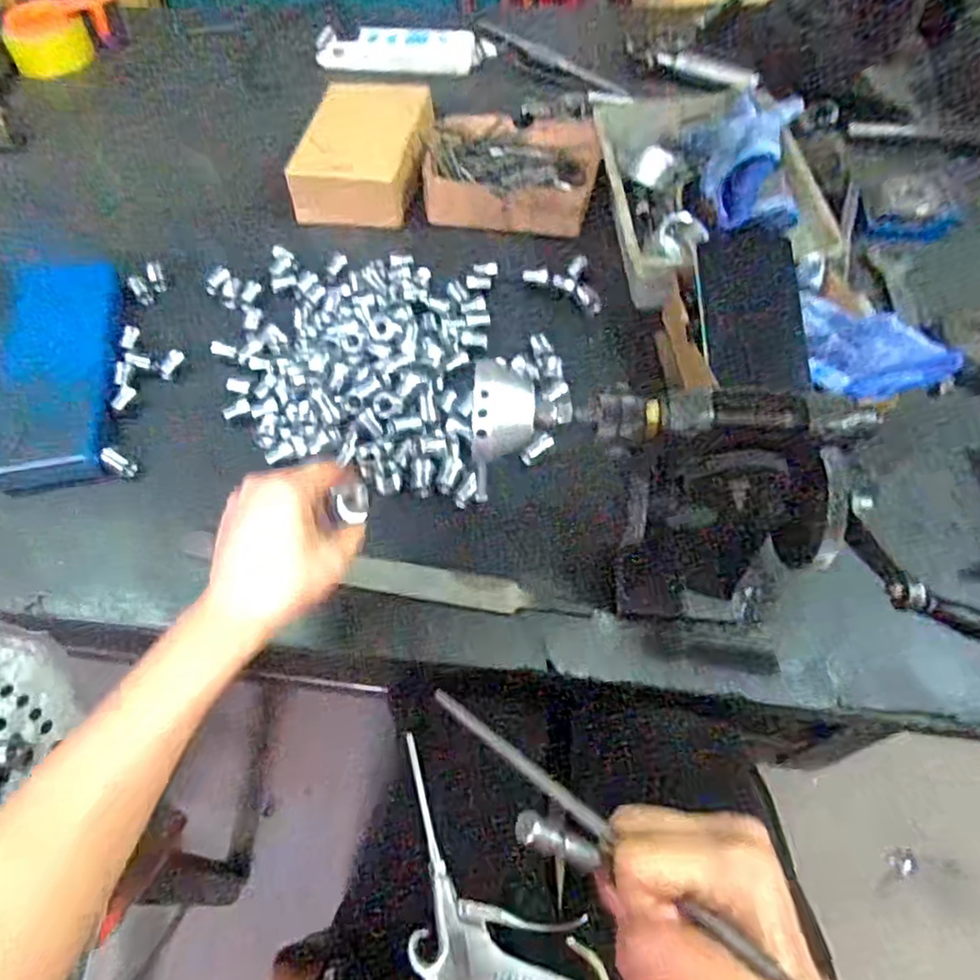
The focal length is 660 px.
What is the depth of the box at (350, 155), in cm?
70.9
